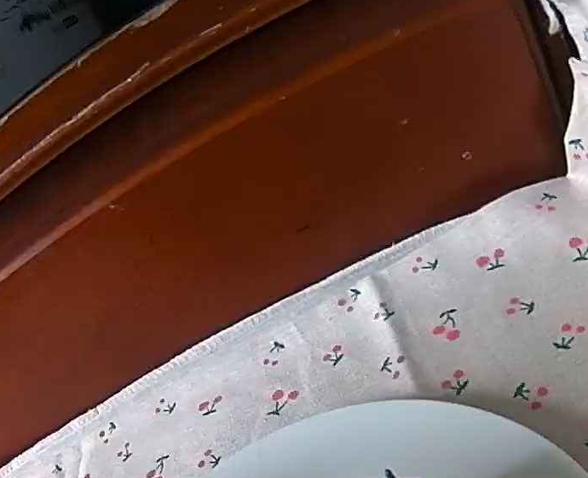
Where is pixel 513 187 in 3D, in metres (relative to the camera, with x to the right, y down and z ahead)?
(0.113, -0.030, 0.318)

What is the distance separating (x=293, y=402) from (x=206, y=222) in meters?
0.098

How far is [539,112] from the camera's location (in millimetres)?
300

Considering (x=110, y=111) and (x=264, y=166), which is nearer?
(x=110, y=111)

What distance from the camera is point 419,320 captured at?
0.915 ft

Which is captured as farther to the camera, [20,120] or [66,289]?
[66,289]

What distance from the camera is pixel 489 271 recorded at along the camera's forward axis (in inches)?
11.12

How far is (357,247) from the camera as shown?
32.8 centimetres

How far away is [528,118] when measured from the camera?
0.987 feet

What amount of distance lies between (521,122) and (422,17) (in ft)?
0.247

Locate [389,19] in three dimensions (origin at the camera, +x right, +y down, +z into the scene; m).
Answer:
(0.039, -0.101, 0.274)

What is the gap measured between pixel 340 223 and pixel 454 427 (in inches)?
5.46

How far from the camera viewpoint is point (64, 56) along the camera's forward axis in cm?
45.8

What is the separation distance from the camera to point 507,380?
22.9 cm

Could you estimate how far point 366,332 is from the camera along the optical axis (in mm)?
292

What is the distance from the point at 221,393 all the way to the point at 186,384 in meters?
0.029
